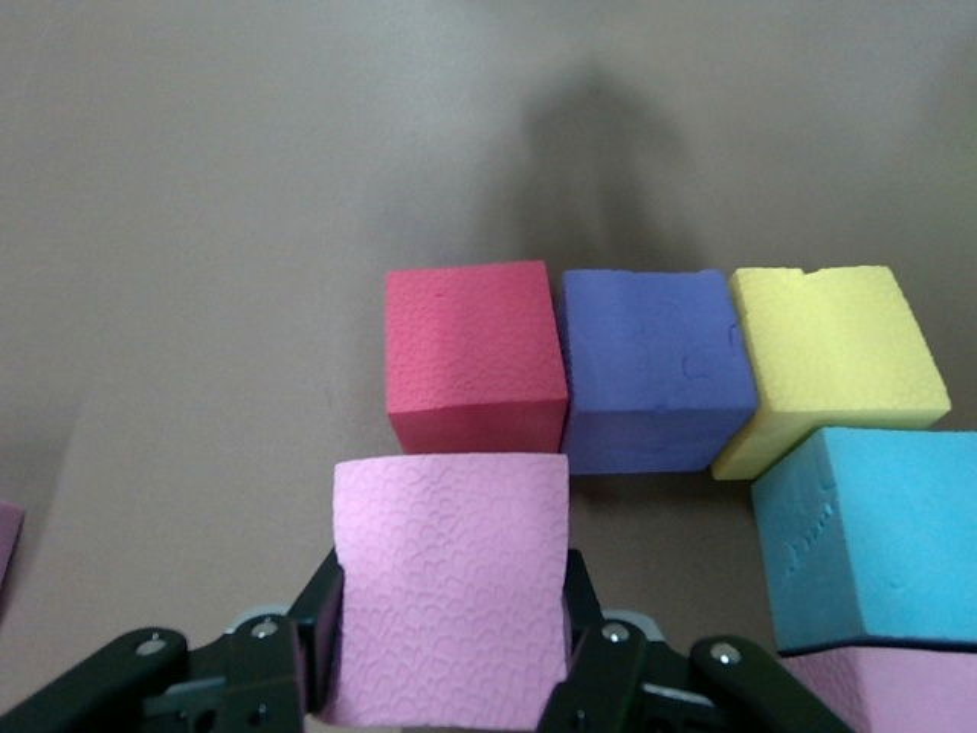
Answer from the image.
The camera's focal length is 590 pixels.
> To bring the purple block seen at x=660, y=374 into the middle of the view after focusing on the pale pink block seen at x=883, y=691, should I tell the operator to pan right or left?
Left.
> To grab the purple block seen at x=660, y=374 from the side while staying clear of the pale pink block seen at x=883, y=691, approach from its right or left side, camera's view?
Left.
